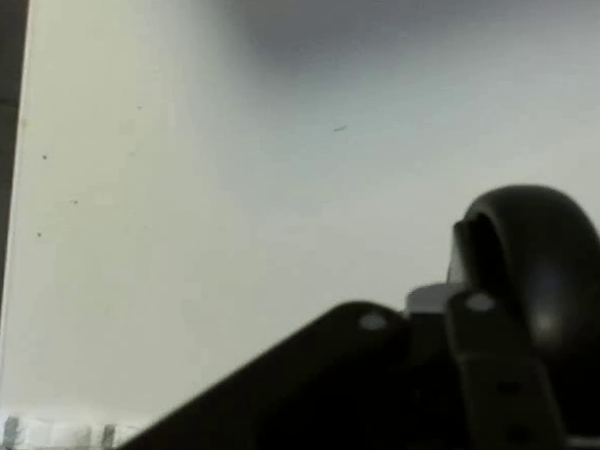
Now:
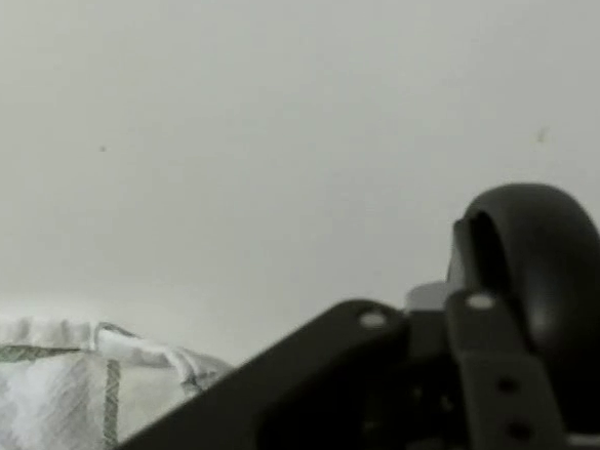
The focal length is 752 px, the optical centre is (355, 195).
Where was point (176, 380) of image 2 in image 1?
out of view
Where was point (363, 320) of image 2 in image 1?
on the gripper
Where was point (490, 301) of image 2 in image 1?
on the gripper
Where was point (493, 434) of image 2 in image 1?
on the gripper
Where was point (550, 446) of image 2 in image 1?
on the gripper
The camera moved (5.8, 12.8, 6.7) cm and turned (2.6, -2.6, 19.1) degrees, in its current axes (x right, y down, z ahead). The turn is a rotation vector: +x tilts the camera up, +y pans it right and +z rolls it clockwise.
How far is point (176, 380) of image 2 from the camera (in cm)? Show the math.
Same point in image 1: out of view, so can't triangulate
Estimated depth ≈ 22.8 cm
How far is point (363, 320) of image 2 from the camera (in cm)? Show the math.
Same point in image 1: it moves with the camera, so can't triangulate
Estimated depth ≈ 12.0 cm
